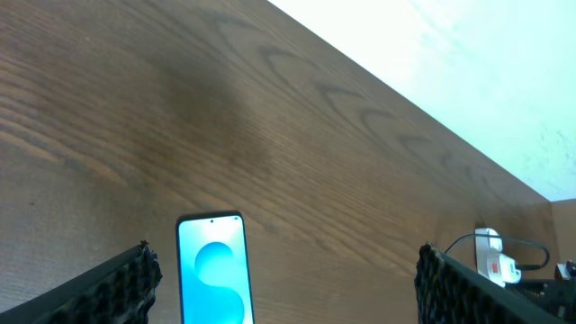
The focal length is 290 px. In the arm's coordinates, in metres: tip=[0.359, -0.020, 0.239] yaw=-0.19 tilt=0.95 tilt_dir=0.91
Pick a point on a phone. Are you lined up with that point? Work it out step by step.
Phone: at (213, 275)
Spot straight below the gripper: (156, 267)
Error right in the image: about 0.057 m
Error up in the image: about -0.007 m
Image right, in the arm's axes = (cos(yaw), sin(yaw)) = (cos(-0.19), sin(-0.19)) = (0.982, -0.189)
Image up, in the arm's axes = (-sin(yaw), cos(yaw)) = (0.189, 0.982)
Move = error right * image right + error up * image up = 0.057 * (0.982, -0.189) + (-0.007) * (0.189, 0.982) = (0.055, -0.018) m
Goal = tip + move = (0.359, -0.020) + (0.055, -0.018) = (0.414, -0.038) m
Length of the move = sqrt(0.055^2 + (-0.018)^2) = 0.058 m
Lined up (within 0.02 m)? 0.058 >= 0.02, so no
